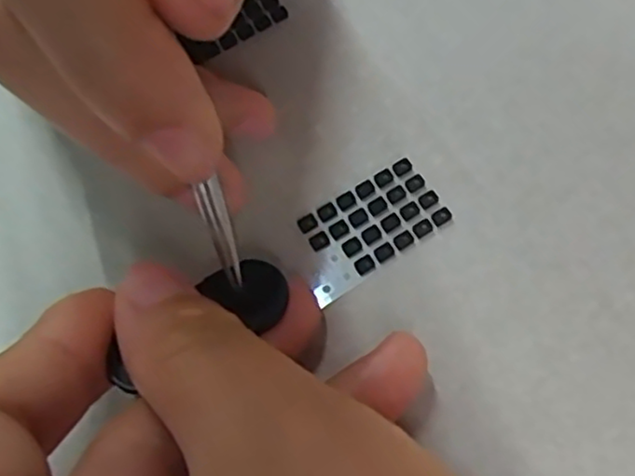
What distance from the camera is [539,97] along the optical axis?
5.54 inches

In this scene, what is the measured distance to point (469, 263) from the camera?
12.8cm

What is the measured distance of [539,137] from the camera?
0.450 ft

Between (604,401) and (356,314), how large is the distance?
46mm

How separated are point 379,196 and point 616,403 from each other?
0.058 m

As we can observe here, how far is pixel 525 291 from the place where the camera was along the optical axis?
0.124 m

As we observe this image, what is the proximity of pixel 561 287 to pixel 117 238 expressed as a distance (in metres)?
0.088

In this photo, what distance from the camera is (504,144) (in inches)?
5.40

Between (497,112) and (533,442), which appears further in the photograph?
(497,112)

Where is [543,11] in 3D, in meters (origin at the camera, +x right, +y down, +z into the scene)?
(0.052, -0.052, 0.150)

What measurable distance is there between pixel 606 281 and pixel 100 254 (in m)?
0.098

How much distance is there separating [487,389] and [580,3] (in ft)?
0.302

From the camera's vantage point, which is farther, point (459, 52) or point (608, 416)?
point (459, 52)

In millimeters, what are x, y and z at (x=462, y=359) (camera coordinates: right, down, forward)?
(26, 22, 120)

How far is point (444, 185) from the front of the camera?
0.440 feet

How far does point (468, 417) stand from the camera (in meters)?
0.116

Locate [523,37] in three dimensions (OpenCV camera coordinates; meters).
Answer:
(0.046, -0.045, 0.148)

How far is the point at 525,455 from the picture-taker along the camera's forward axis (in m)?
0.113

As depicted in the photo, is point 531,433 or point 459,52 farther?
point 459,52

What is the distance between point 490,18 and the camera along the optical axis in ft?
0.496
